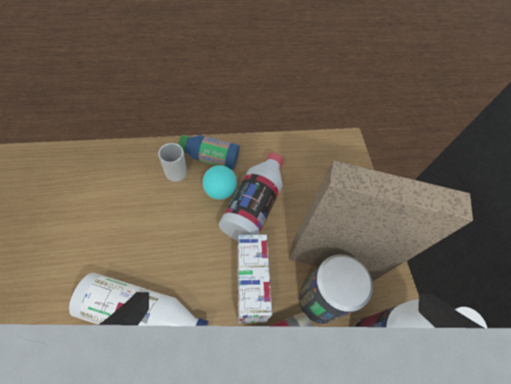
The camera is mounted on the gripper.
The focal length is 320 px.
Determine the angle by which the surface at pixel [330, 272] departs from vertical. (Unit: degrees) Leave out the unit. 90
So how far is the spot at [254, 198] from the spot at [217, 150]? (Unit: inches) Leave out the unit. 4.7
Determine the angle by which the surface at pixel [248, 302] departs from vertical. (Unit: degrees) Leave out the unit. 90
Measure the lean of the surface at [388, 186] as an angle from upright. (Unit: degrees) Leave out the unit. 90
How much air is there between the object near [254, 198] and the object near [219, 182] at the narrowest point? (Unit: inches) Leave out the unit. 0.2
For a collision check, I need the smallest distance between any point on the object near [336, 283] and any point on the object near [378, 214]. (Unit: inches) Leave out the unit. 0.7
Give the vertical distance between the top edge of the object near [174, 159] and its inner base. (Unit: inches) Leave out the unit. 2.0
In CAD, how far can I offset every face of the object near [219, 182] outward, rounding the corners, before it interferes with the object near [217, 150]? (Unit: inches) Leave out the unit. 0.4
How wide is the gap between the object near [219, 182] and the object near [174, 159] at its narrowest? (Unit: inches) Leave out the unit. 1.6
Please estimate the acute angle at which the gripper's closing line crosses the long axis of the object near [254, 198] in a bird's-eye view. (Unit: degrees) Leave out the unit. 66
